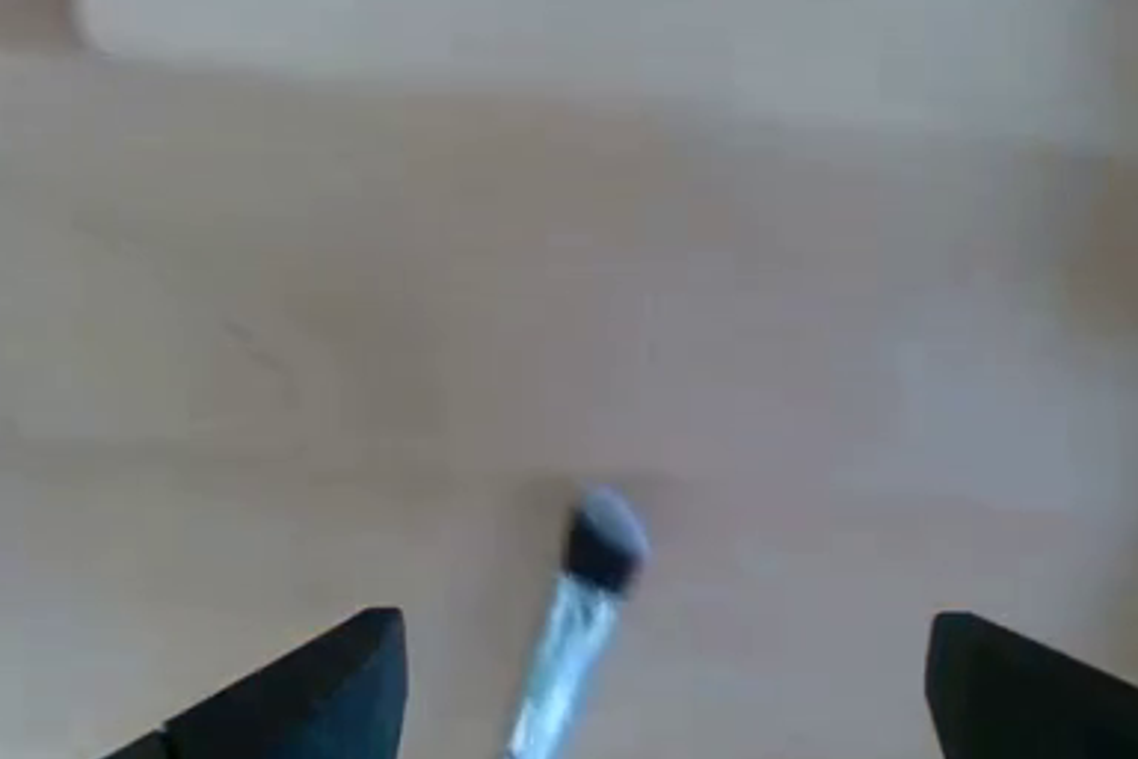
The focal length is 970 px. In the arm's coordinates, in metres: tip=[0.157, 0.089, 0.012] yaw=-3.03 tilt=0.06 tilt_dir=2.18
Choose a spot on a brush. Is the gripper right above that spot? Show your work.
Brush: at (609, 549)
Where the gripper would land: (659, 540)
Error right in the image ~ -0.007 m
Error up in the image ~ 0.000 m
Image right, in the arm's axes = (cos(yaw), sin(yaw)) = (cos(-3.03), sin(-3.03)) = (-0.994, -0.111)
Image up, in the arm's axes = (-sin(yaw), cos(yaw)) = (0.111, -0.994)
Move = error right * image right + error up * image up = -0.007 * (-0.994, -0.111) + 0.000 * (0.111, -0.994) = (0.007, 0.001) m
New position = tip + move = (0.157, 0.089) + (0.007, 0.001) = (0.164, 0.090) m
Length of the move = sqrt(0.007**2 + 0.001**2) = 0.007 m
Lined up (within 0.02 m)? 0.007 < 0.02, so yes
